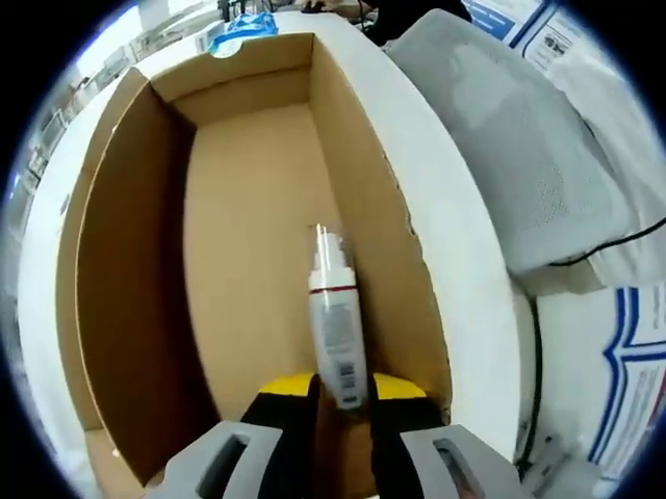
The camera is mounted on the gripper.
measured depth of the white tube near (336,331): 0.108 metres
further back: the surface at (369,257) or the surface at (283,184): the surface at (283,184)
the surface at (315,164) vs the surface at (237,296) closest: the surface at (237,296)
